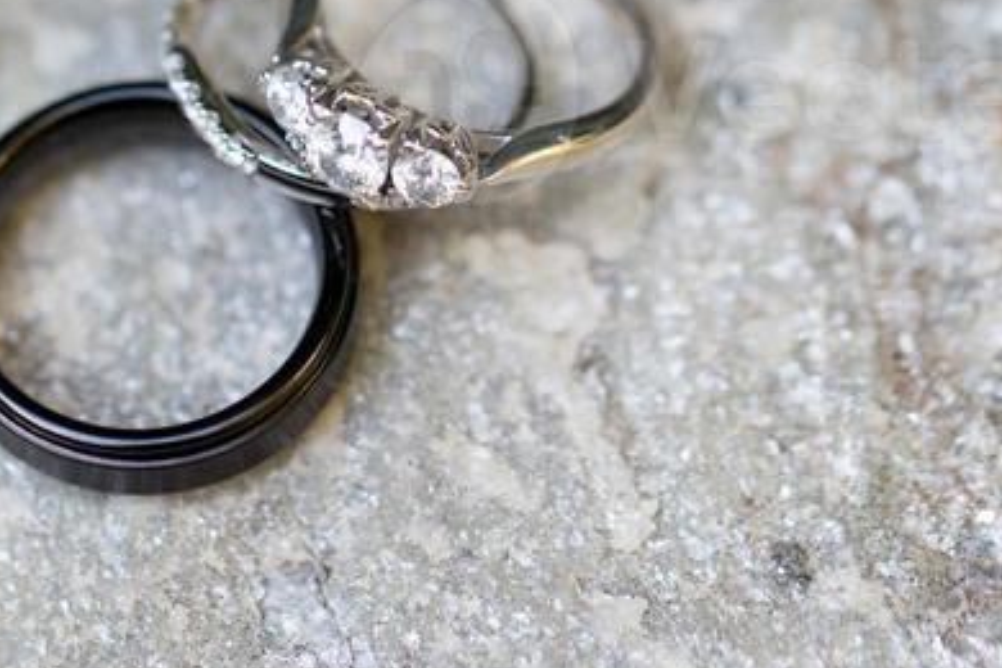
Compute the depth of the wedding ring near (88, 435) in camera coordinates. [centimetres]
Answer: The wedding ring near (88, 435) sits about 16.9 cm away.
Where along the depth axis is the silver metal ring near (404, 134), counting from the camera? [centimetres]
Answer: That's 17.3 cm.
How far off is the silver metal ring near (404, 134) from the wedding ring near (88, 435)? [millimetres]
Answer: It's about 22 mm.
